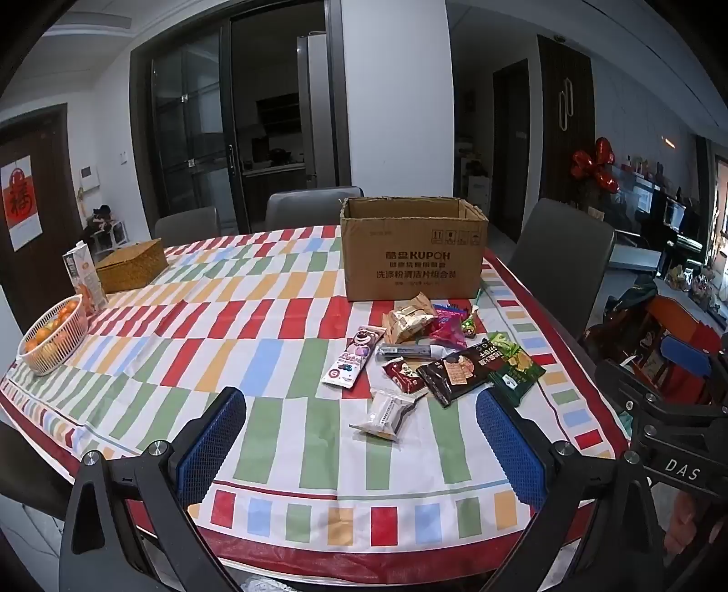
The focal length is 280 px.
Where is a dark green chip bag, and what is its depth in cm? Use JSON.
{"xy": [514, 369], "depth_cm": 30.5}
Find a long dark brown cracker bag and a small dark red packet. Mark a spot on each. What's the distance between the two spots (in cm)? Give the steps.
Long dark brown cracker bag: at (457, 370), depth ≈ 32.0 cm
Small dark red packet: at (405, 374), depth ≈ 31.7 cm
Difference across the image ≈ 6.5 cm
Depth difference = 32.0 - 31.7 = 0.3 cm
Straight-line distance = √(difference across the image² + depth difference²) = √(6.5² + 0.3²) = 6.5 cm
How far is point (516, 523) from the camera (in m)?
0.167
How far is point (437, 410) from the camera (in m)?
0.293
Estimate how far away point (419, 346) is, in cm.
35.9
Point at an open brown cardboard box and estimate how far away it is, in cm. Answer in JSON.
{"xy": [412, 253], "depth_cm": 42.7}
